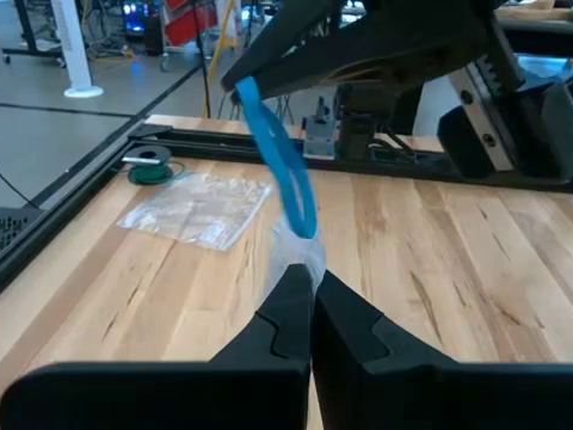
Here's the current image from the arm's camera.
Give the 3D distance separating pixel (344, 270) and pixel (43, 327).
303 mm.
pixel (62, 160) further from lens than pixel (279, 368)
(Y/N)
Y.
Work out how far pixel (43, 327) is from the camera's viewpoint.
341 mm.
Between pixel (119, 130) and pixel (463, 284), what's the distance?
2523 mm.
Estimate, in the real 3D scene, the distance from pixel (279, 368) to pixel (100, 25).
4449 mm.
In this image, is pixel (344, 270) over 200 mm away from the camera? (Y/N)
Y.
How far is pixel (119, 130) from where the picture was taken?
2503 mm.
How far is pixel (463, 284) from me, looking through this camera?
428 mm.
